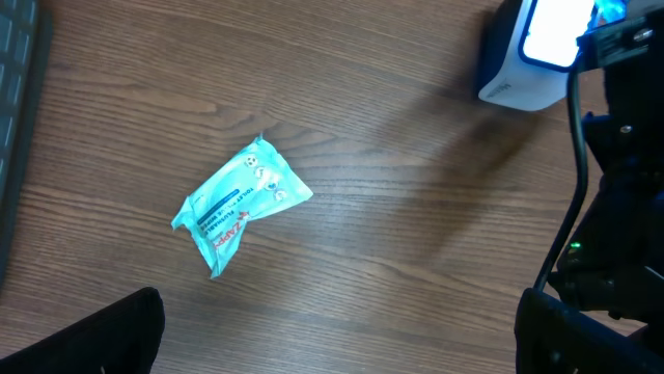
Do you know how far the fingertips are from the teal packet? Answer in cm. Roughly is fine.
25
